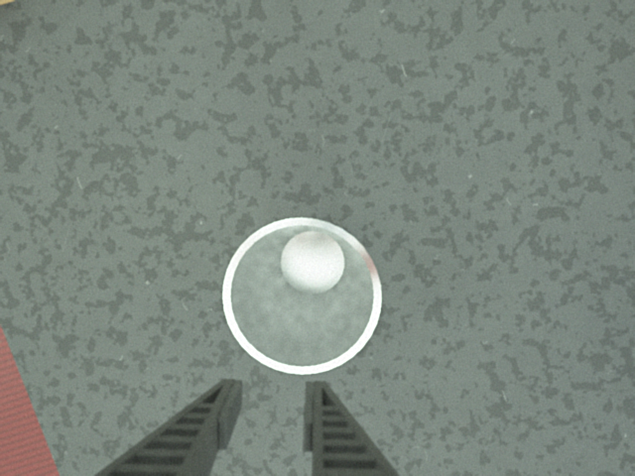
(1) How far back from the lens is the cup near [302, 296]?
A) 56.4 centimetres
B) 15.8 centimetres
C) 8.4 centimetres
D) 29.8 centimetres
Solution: D)
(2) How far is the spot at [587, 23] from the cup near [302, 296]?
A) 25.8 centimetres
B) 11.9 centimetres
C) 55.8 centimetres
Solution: A)
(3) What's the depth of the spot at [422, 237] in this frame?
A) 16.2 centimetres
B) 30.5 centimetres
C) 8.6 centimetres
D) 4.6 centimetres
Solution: B)
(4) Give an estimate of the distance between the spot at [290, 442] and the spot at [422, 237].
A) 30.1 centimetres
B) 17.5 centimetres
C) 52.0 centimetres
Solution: B)
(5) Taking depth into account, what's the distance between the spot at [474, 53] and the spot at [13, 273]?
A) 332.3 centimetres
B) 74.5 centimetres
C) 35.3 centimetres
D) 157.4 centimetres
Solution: C)
